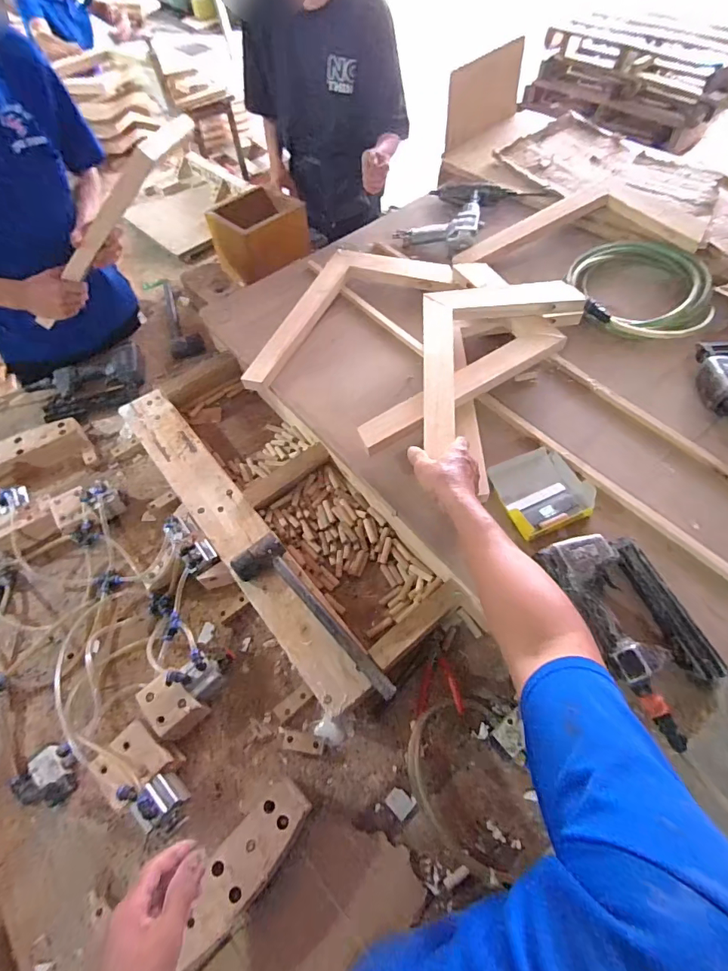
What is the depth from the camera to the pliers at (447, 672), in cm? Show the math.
Edge pixels: (450, 638), (454, 705)
Real span across the view ≈ 11.0 cm
Span in pixels = √((454 - 450)² + (705 - 638)²) = 67 px
Focal length ≈ 450 px
Depth = focal length × real span / span in pixels = 450 × 11.0 / 67 = 73.9 cm
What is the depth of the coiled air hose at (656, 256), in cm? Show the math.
Edge pixels: (565, 282), (713, 283)
Real span across the view ≈ 32.0 cm
Span in pixels = √((713 - 565)² + (283 - 282)²) = 148 px
Depth = focal length × real span / span in pixels = 450 × 32.0 / 148 = 97.3 cm
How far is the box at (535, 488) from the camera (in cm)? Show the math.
Edge pixels: (512, 524), (595, 488)
Real span across the view ≈ 15.4 cm
Span in pixels = √((595 - 512)² + (524 - 488)²) = 90 px
Depth = focal length × real span / span in pixels = 450 × 15.4 / 90 = 77.0 cm
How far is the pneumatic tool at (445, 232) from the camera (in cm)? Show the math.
Edge pixels: (401, 247), (480, 205)
Real span across the view ≈ 23.0 cm
Span in pixels = √((480 - 401)² + (247 - 205)²) = 89 px
Depth = focal length × real span / span in pixels = 450 × 23.0 / 89 = 116.3 cm
